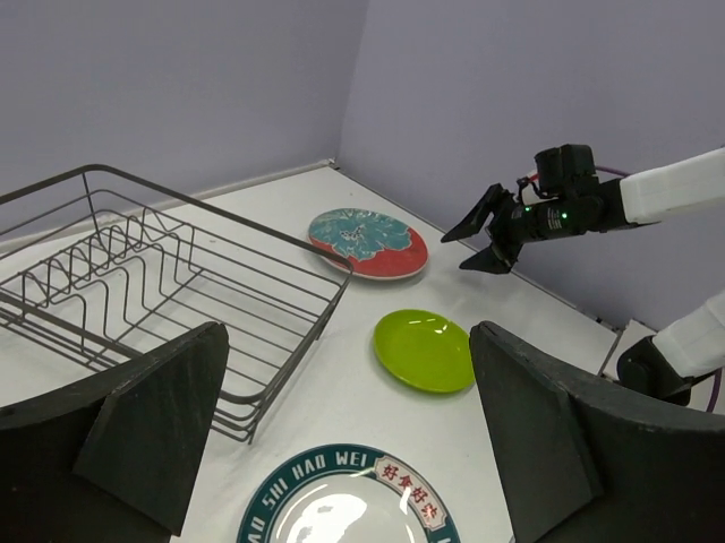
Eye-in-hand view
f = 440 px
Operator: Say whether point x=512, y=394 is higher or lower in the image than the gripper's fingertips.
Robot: lower
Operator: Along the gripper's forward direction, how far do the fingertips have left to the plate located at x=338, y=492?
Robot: 29 mm
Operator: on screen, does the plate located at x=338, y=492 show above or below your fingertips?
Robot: below
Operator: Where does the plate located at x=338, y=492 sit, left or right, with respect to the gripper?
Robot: left
